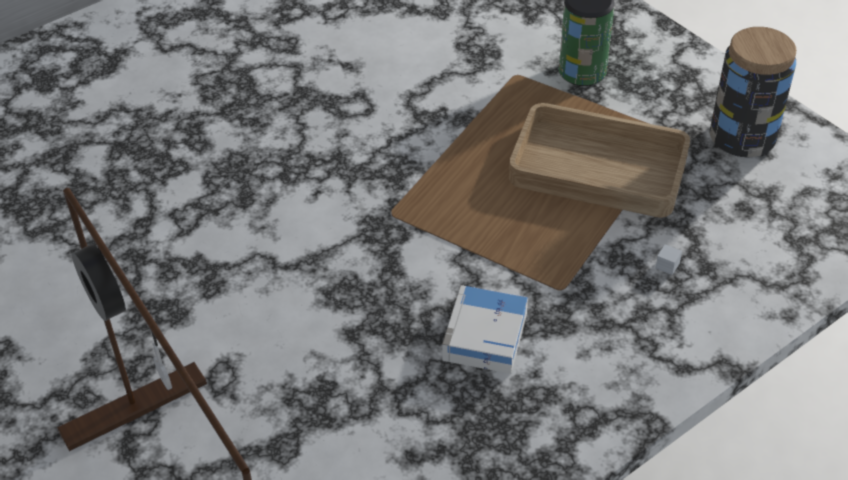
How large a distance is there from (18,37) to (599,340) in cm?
96.7

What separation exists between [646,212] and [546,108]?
206mm

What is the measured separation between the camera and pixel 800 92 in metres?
2.828

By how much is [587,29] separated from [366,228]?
401 mm

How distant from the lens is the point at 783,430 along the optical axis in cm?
219.9

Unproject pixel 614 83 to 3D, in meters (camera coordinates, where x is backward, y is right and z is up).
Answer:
(-1.709, 0.262, 0.215)

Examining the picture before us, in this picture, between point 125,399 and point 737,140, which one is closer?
point 125,399

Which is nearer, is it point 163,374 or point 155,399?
point 163,374

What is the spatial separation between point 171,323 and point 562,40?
0.649 m

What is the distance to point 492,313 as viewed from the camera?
1.392 metres

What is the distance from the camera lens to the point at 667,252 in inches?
57.58

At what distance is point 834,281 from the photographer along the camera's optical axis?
1457 mm

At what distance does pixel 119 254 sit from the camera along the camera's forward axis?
1.502 meters

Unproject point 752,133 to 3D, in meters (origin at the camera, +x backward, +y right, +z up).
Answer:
(-1.566, 0.413, 0.134)

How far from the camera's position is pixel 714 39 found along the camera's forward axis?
9.729 ft

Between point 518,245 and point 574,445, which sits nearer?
point 574,445

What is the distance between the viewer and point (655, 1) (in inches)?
120.95
